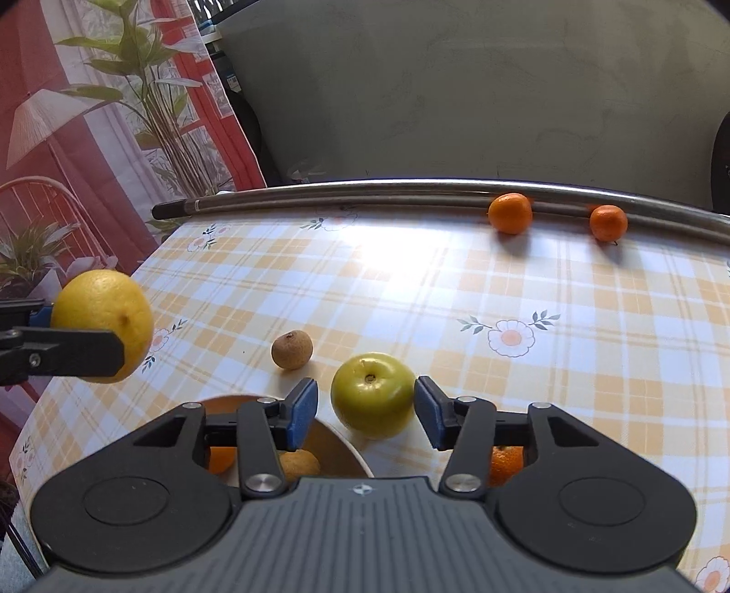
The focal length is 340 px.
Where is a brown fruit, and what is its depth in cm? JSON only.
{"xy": [292, 349], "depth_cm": 21.5}
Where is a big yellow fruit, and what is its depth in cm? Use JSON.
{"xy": [371, 394], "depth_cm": 13.9}
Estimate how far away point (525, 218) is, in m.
0.248
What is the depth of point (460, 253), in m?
0.268
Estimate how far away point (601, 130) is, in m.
0.853
